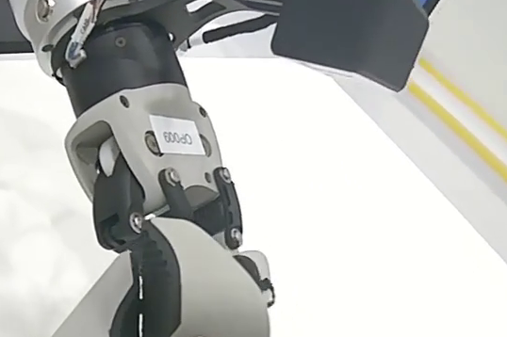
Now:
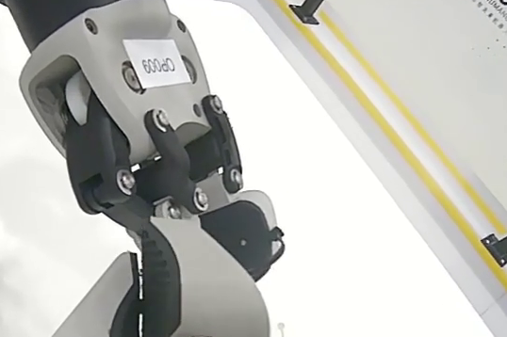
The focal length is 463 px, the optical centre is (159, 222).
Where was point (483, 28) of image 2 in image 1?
out of view
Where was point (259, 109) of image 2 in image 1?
[328, 157]
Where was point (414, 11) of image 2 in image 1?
out of view
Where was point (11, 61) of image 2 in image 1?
hidden
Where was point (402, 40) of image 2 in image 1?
out of view
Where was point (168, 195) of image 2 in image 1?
hidden
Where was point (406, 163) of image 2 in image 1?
out of view
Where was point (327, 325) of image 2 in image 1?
out of view
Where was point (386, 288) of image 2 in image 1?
out of view
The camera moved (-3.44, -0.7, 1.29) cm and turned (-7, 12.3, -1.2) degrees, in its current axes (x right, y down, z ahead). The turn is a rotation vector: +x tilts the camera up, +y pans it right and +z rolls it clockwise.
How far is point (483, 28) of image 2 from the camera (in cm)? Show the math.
Same point in image 1: out of view, so can't triangulate
Depth ≈ 150.7 cm
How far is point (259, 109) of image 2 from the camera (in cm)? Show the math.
Same point in image 1: (328, 157)
Lens distortion: small
Corrected for the turn = (328, 157) rotated by (7, -12.3, 1.2) degrees = (226, 105)
Shift in x = 226 - 259 = -33 px
Pixels from centre = 226 - 159 = 67 px
Depth = (focal length × move right - pixels from centre × move ahead) / shift = (463 × (-3.44) - 67 × 1.29) / (-33) = (-1592.72 - 86.43) / (-33) = -1679.15 / (-33) = 50.9 cm
